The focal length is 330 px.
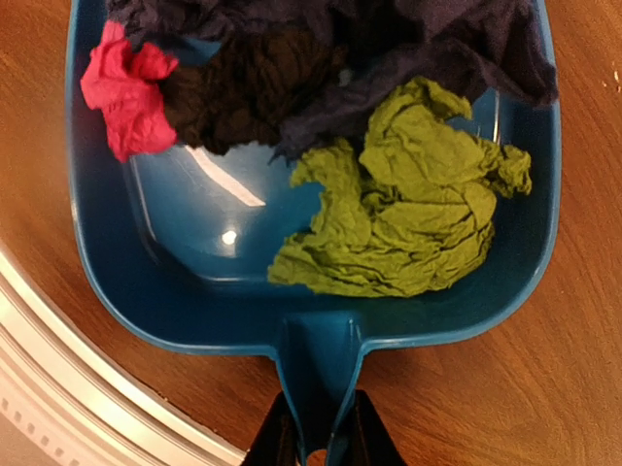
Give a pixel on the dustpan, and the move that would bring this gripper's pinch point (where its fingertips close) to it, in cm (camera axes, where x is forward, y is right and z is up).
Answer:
[195,252], offset (-0.2, -3.6, 4.8)

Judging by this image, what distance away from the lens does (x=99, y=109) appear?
6.9 centimetres

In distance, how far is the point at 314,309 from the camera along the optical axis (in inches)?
3.15

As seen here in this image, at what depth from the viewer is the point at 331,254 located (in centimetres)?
7.9

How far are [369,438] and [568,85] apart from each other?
0.112 m

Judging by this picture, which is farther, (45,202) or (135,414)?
(135,414)

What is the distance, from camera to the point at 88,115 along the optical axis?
66 mm

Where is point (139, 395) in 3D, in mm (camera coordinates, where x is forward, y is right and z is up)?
(106, -70, -65)

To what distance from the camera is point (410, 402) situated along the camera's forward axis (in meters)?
0.105

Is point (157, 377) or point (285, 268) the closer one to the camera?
point (285, 268)

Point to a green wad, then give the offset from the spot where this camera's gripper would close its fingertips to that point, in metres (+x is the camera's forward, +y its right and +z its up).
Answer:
(408, 194), offset (-0.022, 0.019, 0.063)

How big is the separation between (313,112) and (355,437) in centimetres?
7.4

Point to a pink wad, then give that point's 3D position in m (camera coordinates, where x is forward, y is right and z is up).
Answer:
(121,87), at (0.060, -0.043, 0.032)

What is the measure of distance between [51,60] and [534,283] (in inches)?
5.94

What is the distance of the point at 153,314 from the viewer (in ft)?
0.243

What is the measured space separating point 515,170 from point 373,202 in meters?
0.035

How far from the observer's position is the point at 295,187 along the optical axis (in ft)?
0.279

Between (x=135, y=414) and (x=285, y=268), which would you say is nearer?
(x=285, y=268)

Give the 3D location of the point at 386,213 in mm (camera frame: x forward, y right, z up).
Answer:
(72, 16, 4)

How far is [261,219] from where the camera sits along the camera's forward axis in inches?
3.44
